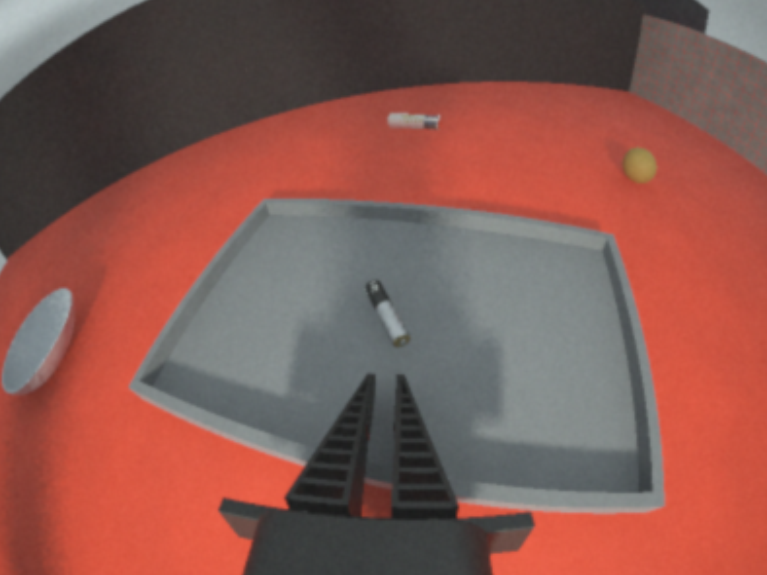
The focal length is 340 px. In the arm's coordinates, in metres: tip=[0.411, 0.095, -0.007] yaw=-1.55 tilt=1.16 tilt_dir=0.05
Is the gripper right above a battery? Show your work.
Battery: pixel (388, 314)
Spot straight below the gripper: (387, 389)
Gap right in the image: about 0.000 m
Gap up in the image: about 0.039 m
Image right, in the arm's axes = (cos(yaw), sin(yaw)) = (cos(-1.55), sin(-1.55)) = (0.021, -1.000)
Image up, in the arm's axes = (-sin(yaw), cos(yaw)) = (1.000, 0.021)
Move = gap right * image right + gap up * image up = 0.000 * (0.021, -1.000) + 0.039 * (1.000, 0.021) = (0.039, 0.001) m
New position = tip + move = (0.411, 0.095) + (0.039, 0.001) = (0.450, 0.096) m
Length of the move = sqrt(0.039^2 + 0.001^2) = 0.039 m
Lined up (within 0.02 m)? 0.039 >= 0.02, so no
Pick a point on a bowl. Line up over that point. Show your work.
Bowl: pixel (39, 344)
Spot straight below the gripper: (387, 389)
Gap right in the image: about -0.353 m
Gap up in the image: about 0.018 m
Image right, in the arm's axes = (cos(yaw), sin(yaw)) = (cos(-1.55), sin(-1.55)) = (0.021, -1.000)
Image up, in the arm's axes = (-sin(yaw), cos(yaw)) = (1.000, 0.021)
Move = gap right * image right + gap up * image up = -0.353 * (0.021, -1.000) + 0.018 * (1.000, 0.021) = (0.011, 0.353) m
New position = tip + move = (0.411, 0.095) + (0.011, 0.353) = (0.422, 0.448) m
Length of the move = sqrt(0.011^2 + 0.353^2) = 0.353 m
Lined up before the move (within 0.02 m)? 0.353 >= 0.02, so no
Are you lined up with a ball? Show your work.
Ball: pixel (639, 164)
Spot straight below the gripper: (387, 389)
Gap right in the image: about 0.253 m
Gap up in the image: about 0.228 m
Image right, in the arm's axes = (cos(yaw), sin(yaw)) = (cos(-1.55), sin(-1.55)) = (0.021, -1.000)
Image up, in the arm's axes = (-sin(yaw), cos(yaw)) = (1.000, 0.021)
Move = gap right * image right + gap up * image up = 0.253 * (0.021, -1.000) + 0.228 * (1.000, 0.021) = (0.233, -0.248) m
New position = tip + move = (0.411, 0.095) + (0.233, -0.248) = (0.644, -0.153) m
Length of the move = sqrt(0.233^2 + (-0.248)^2) = 0.340 m
Lined up (within 0.02 m)? 0.340 >= 0.02, so no
